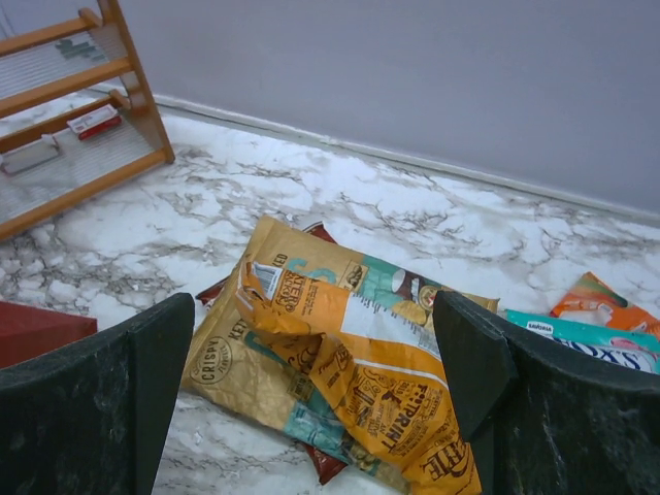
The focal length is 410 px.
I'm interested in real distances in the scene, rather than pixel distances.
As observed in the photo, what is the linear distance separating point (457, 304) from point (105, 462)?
10.1 cm

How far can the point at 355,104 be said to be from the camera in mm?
594

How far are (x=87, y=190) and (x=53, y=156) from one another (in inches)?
4.75

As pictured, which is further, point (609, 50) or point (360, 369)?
point (609, 50)

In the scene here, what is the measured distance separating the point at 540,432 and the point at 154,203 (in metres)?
0.557

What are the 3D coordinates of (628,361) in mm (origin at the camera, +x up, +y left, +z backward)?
(-95, -252, -341)

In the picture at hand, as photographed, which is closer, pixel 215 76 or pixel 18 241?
pixel 18 241

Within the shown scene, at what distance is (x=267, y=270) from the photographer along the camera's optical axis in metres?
0.401

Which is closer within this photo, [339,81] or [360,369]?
[360,369]

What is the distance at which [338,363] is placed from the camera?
0.339 metres

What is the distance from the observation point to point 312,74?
1.894 ft

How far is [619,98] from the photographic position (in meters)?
0.475

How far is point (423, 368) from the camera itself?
33.3 cm

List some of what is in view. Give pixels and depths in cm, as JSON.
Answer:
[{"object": "brown packet", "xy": [222, 361], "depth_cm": 37.9}, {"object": "teal packet", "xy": [578, 340], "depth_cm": 35.8}, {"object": "crumpled orange packet", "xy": [351, 356], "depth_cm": 34.9}]

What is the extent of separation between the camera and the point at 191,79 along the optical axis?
652 mm

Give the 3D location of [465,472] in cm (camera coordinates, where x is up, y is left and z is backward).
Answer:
(-16.5, -9.9, -29.8)

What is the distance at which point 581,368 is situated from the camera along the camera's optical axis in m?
0.076

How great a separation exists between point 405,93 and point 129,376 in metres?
0.540
